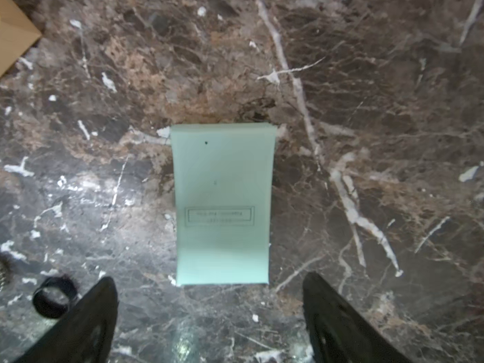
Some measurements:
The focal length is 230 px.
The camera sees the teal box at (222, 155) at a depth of 10.8 cm.
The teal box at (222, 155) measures 4.7 cm across.
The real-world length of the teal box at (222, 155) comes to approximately 7.9 cm.
